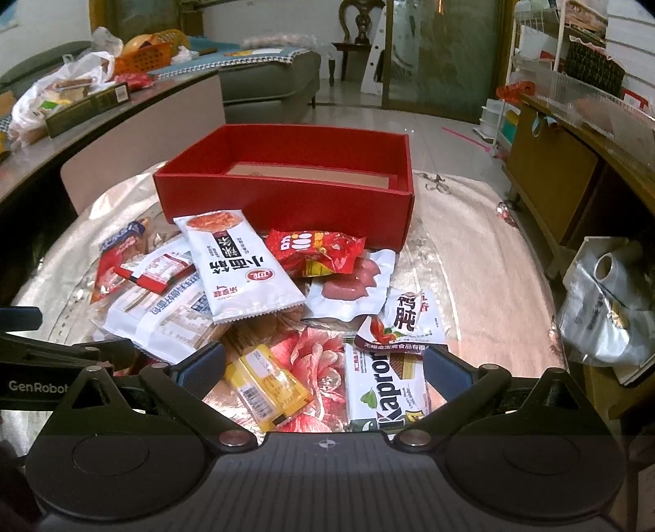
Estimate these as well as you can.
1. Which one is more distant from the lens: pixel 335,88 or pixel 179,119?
Pixel 335,88.
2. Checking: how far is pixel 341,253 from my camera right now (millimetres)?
259 mm.
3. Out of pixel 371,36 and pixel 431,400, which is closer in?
Pixel 431,400.
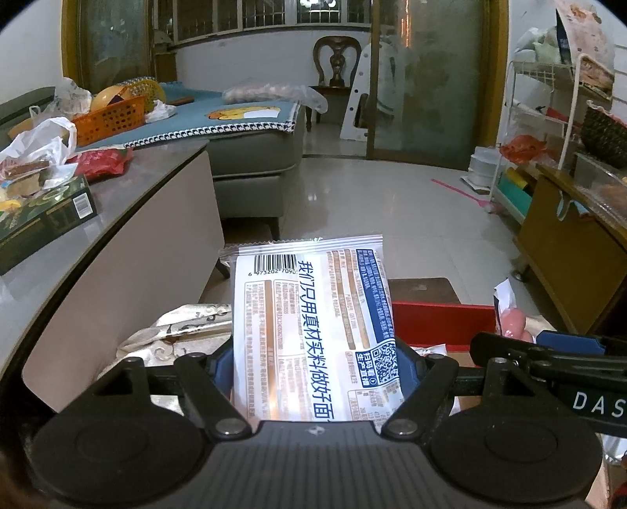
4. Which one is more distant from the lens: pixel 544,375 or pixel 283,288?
Pixel 283,288.
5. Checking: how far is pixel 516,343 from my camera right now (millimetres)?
96 mm.
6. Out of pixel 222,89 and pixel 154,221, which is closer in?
Pixel 154,221.
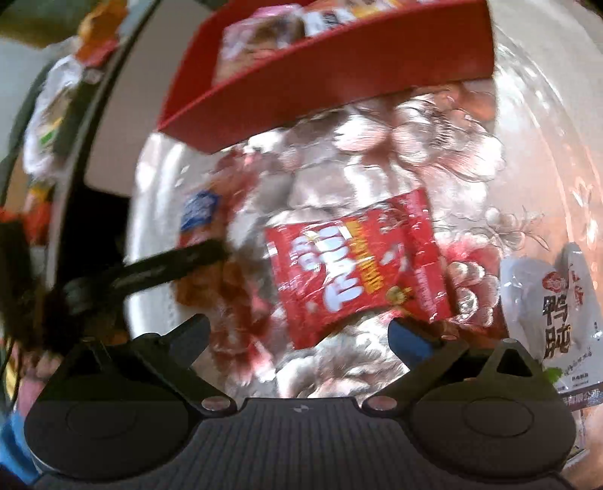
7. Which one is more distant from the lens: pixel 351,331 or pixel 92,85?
Pixel 92,85.
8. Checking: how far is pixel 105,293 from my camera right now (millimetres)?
141 mm.
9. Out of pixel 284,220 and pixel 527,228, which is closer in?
Pixel 527,228.
